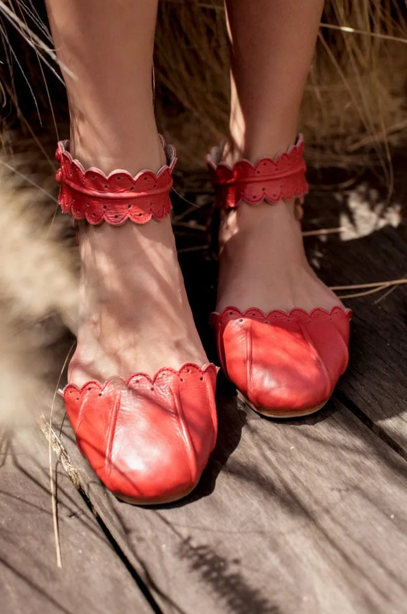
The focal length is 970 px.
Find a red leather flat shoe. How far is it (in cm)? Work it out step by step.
Position in the image: (137, 406)
Edge pixels: (110, 173), (157, 502)
Apparent size = √((157 − 110)² + (502 − 173)²) = 332 px
Actual size ≈ 21.7 cm
Distance = focal length × actual size ÷ apparent size = 970 × 21.7 ÷ 332 = 63.4 cm
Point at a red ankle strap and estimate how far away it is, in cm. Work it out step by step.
Position in the image: (113, 190)
Edge pixels: (60, 188), (168, 194)
Apparent size = √((168 − 60)² + (194 − 188)²) = 108 px
Actual size ≈ 7.2 cm
Distance = focal length × actual size ÷ apparent size = 970 × 7.2 ÷ 108 = 64.7 cm
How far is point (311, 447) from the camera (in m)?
0.65
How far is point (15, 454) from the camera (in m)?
0.66
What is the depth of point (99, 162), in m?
0.64
